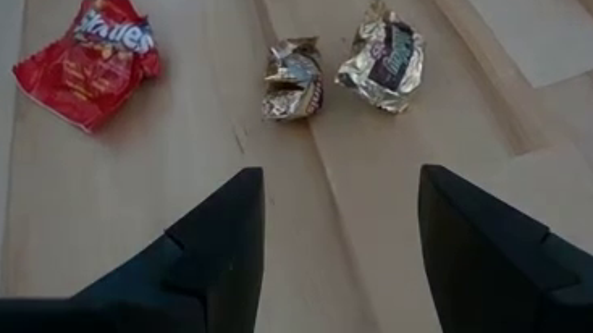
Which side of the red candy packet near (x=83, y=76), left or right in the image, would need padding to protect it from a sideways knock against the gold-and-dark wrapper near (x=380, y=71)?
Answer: Right
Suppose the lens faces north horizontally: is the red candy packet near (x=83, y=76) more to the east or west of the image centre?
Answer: West
